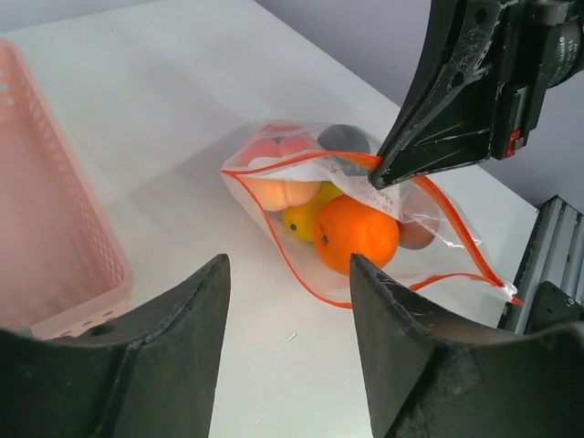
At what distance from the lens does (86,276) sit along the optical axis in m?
0.312

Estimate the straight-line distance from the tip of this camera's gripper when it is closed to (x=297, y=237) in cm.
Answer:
23.0

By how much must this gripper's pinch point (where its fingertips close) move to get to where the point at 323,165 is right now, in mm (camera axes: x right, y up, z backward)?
(22, 55, -90)

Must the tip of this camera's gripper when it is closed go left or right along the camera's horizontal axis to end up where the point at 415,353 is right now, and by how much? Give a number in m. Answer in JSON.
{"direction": "right", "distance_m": 0.026}

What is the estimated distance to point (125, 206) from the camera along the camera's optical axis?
363 millimetres

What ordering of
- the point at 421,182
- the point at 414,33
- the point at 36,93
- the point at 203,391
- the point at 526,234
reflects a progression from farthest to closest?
the point at 414,33 → the point at 526,234 → the point at 36,93 → the point at 421,182 → the point at 203,391

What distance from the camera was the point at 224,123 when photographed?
47.2 cm

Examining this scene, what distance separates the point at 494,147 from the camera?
0.234 meters

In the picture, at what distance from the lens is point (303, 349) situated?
1.103ft

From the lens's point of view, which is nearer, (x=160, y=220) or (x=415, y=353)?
(x=415, y=353)

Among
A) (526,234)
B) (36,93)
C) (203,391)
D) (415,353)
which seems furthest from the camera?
(526,234)

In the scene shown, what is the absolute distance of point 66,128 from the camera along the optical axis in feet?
1.290

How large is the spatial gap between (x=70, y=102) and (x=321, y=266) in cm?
35.2

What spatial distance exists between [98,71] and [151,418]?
50.4 centimetres

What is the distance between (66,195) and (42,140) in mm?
63

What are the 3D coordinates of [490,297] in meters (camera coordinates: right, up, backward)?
(0.246, -0.097, -0.442)

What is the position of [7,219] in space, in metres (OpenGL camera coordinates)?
(-0.260, 0.000, -0.319)

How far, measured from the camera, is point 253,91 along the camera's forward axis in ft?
1.728

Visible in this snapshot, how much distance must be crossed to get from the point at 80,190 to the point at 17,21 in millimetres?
351

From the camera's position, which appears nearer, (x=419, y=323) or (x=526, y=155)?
(x=419, y=323)

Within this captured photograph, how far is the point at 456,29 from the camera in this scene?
20.7 centimetres

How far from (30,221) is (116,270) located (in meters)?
0.126

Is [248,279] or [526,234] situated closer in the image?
[248,279]

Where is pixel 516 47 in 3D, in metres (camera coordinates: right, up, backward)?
(0.124, 0.096, -0.196)

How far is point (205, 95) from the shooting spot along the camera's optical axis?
492 mm

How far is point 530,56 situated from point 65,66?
50.1 cm

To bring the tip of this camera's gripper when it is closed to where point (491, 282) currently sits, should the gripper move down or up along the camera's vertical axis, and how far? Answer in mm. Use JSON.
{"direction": "down", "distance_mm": 27}
